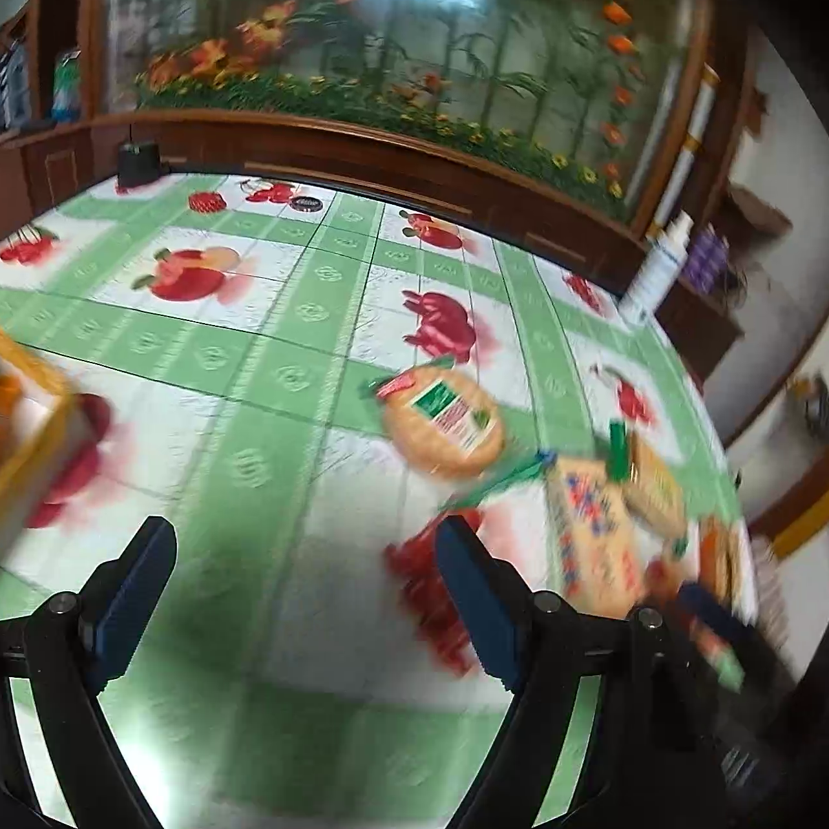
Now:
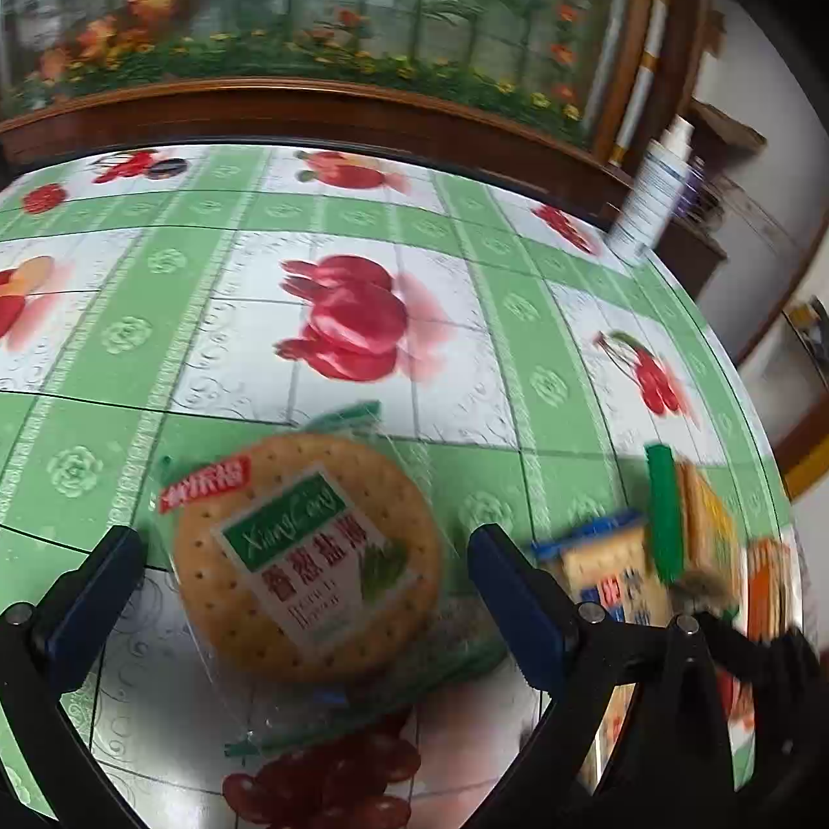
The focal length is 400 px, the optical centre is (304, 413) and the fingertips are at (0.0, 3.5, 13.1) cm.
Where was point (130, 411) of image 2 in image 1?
[323, 353]
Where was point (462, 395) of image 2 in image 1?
[504, 381]
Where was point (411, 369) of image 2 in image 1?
[477, 362]
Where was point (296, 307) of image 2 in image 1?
[413, 318]
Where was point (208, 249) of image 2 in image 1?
[354, 272]
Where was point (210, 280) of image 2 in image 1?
[359, 292]
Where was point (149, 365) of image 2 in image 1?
[331, 332]
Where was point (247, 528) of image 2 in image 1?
[423, 401]
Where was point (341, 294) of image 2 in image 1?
[438, 315]
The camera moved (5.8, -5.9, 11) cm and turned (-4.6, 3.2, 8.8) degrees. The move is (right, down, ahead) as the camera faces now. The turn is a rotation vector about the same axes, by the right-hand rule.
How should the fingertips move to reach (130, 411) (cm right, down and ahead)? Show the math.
Match in image 1: (323, 353)
Lens distortion: too large to triangulate
Estimated depth ≈ 14.2 cm
Right of the camera ≈ -6.6 cm
Down from the camera ≈ -0.1 cm
From the fingertips = (right, down, depth) - fingertips = (-6.6, -0.1, 14.2) - (0.0, 3.5, 13.1) = (-6.6, -3.6, 1.1) cm
Would closing now pinch that exact spot? no
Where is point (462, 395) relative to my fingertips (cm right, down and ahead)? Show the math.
Match in image 1: (504, 381)
Lens distortion: too large to triangulate
Estimated depth ≈ 15.8 cm
Right of the camera ≈ 6.7 cm
Down from the camera ≈ -0.8 cm
From the fingertips = (right, down, depth) - fingertips = (6.7, -0.8, 15.8) - (0.0, 3.5, 13.1) = (6.7, -4.3, 2.7) cm
Would closing now pinch that exact spot? no
